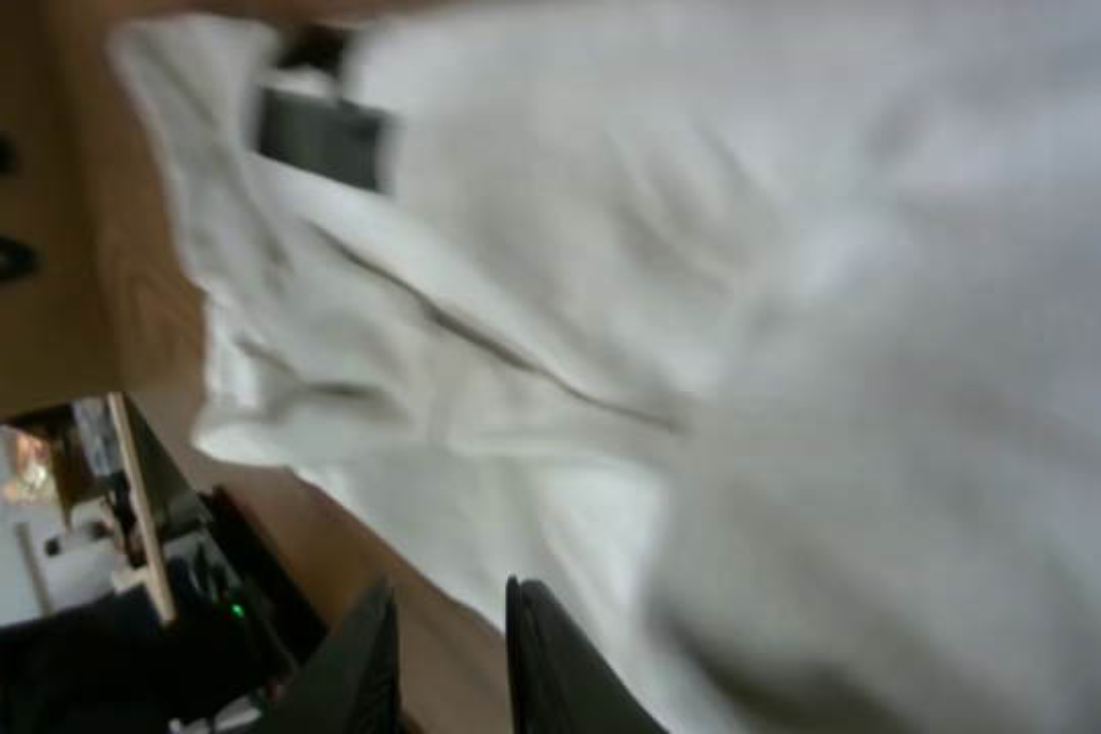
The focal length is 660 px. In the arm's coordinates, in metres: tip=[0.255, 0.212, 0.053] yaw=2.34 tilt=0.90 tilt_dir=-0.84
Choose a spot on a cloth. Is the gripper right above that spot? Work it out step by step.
Cloth: pixel (684, 363)
Where the gripper would land: (741, 453)
Gap right in the picture ~ -0.009 m
Gap up in the picture ~ 0.020 m
Picture right, in the arm's axes = (cos(yaw), sin(yaw)) = (cos(2.34), sin(2.34)) = (-0.696, 0.718)
Picture up, in the arm's axes = (-sin(yaw), cos(yaw)) = (-0.718, -0.696)
Move = gap right * picture right + gap up * picture up = -0.009 * (-0.696, 0.718) + 0.020 * (-0.718, -0.696) = (-0.008, -0.020) m
Goal = tip + move = (0.255, 0.212) + (-0.008, -0.020) = (0.247, 0.192) m
Distance to move = sqrt((-0.008)**2 + (-0.020)**2) = 0.022 m
Lined up (within 0.02 m)? 0.022 >= 0.02, so no
